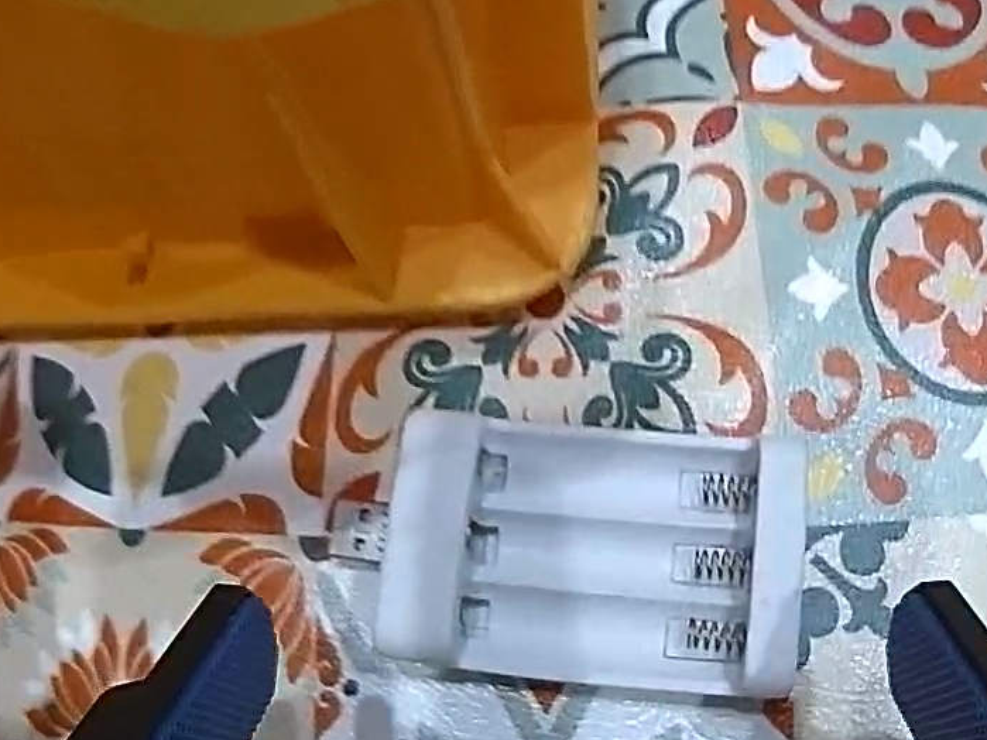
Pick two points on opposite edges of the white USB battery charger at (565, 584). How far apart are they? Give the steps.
True size ≈ 4.8 cm
Opposite edges: (558, 680), (577, 426)
Apparent size = √((577 - 558)² + (680 - 426)²) = 255 px
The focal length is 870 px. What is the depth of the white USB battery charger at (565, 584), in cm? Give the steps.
Depth = focal length × true size / apparent size = 870 × 4.8 / 255 = 16.4 cm
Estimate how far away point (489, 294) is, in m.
0.168
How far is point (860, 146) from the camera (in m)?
0.196
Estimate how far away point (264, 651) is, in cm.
10.9
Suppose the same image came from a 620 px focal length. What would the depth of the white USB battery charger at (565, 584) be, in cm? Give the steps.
Depth = focal length × true size / apparent size = 620 × 4.8 / 255 = 11.7 cm
